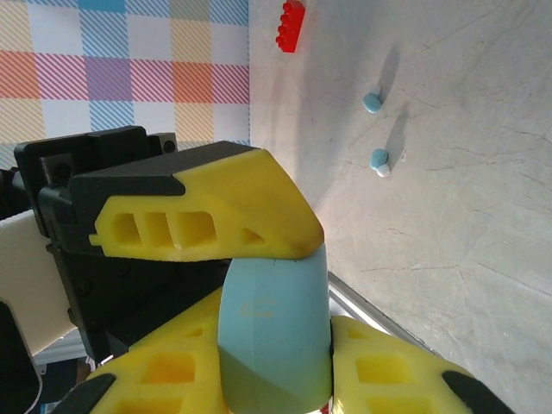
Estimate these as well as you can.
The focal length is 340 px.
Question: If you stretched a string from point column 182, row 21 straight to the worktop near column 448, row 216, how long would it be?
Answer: 712 millimeters

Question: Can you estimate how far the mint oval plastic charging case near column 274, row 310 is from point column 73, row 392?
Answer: 40 millimeters

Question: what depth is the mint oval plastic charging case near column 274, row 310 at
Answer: 76 millimeters

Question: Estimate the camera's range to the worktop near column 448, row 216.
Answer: 267 millimeters

